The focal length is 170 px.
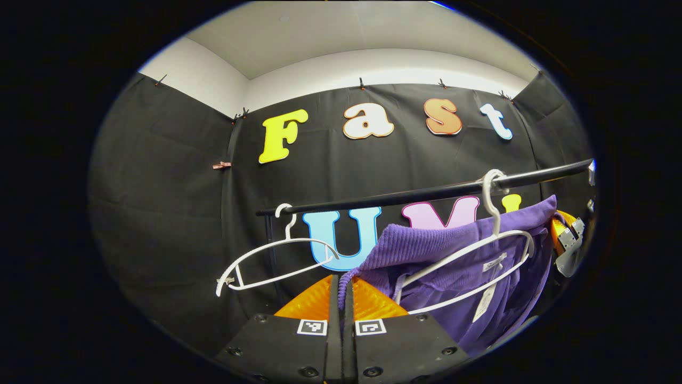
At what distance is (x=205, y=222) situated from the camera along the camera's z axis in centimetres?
63.3

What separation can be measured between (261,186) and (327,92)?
2.284ft

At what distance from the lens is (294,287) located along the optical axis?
26.06 inches

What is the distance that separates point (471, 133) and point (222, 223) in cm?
135.1

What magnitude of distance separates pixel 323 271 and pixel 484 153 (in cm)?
93.1

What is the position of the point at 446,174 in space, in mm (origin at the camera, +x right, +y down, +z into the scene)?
(442, -93, 617)

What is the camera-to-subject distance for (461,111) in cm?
61.1

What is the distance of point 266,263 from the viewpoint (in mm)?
696

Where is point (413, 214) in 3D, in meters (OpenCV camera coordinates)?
(0.284, 0.092, 0.625)

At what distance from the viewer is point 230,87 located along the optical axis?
1144 mm

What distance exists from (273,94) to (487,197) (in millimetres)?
1749

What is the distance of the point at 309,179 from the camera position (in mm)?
722

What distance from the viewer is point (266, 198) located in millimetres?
745

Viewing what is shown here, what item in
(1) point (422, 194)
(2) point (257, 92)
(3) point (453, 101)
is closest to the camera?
(1) point (422, 194)

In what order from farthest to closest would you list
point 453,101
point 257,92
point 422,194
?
point 257,92, point 453,101, point 422,194

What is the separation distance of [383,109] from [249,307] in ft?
4.60

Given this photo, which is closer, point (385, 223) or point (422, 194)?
point (422, 194)

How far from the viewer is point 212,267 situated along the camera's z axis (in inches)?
23.16

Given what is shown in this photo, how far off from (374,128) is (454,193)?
2.107ft

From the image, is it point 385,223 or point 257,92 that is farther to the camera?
point 257,92

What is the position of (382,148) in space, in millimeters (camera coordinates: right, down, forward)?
(176, -219, 691)

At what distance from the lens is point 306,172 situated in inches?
28.70
